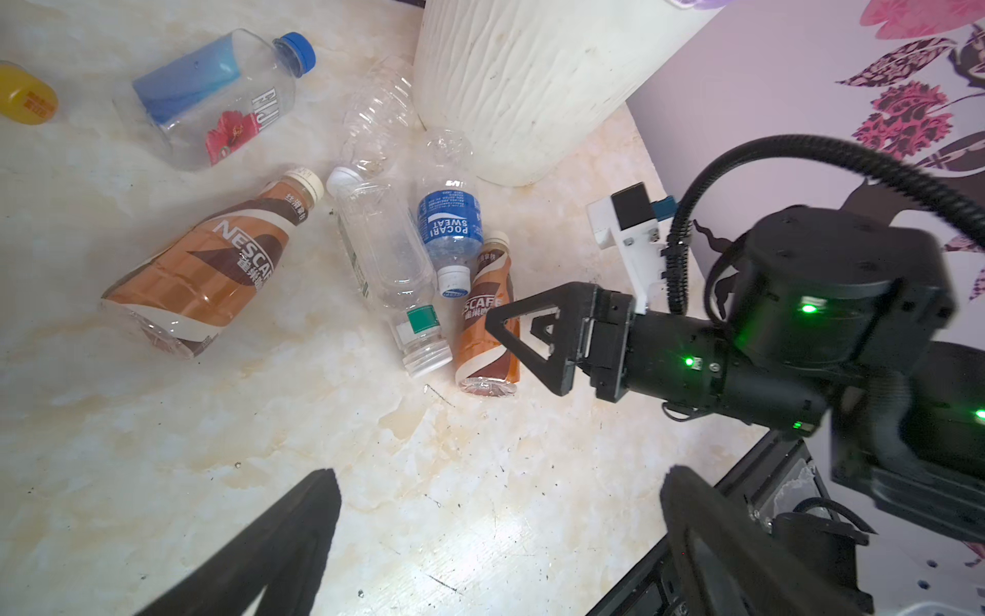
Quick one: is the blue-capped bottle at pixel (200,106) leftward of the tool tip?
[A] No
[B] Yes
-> [B]
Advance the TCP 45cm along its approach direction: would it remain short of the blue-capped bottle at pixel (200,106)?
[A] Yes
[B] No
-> [B]
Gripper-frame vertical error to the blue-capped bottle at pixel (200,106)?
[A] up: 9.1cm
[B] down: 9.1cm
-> [A]
